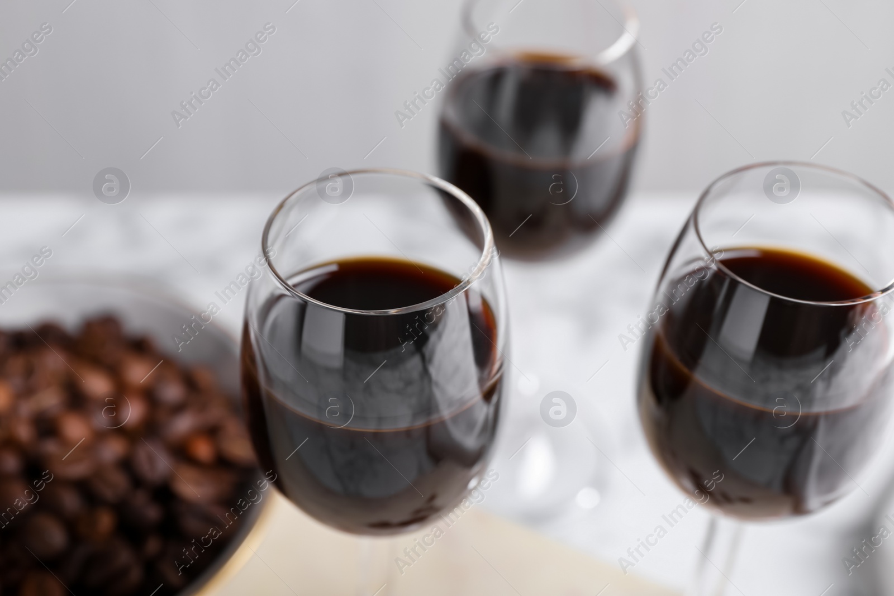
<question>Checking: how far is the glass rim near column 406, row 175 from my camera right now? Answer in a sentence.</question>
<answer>Looking through the camera, the glass rim near column 406, row 175 is about 11.3 inches away.</answer>
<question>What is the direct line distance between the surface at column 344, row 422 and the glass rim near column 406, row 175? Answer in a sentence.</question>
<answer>The distance separating the surface at column 344, row 422 and the glass rim near column 406, row 175 is roughly 2.1 inches.</answer>
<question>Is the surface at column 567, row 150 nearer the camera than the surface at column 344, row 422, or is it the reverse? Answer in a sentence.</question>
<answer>In the depth comparison of the surface at column 567, row 150 and the surface at column 344, row 422, the closer one is the surface at column 344, row 422.</answer>
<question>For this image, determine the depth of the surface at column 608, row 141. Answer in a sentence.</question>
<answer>Along the camera's viewing axis, the surface at column 608, row 141 is 14.1 inches out.</answer>
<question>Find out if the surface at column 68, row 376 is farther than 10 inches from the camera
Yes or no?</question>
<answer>Yes</answer>
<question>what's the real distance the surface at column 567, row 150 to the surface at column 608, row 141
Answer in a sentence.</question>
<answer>The surface at column 608, row 141 lies at a distance from the surface at column 567, row 150 of about 0.5 inches.</answer>
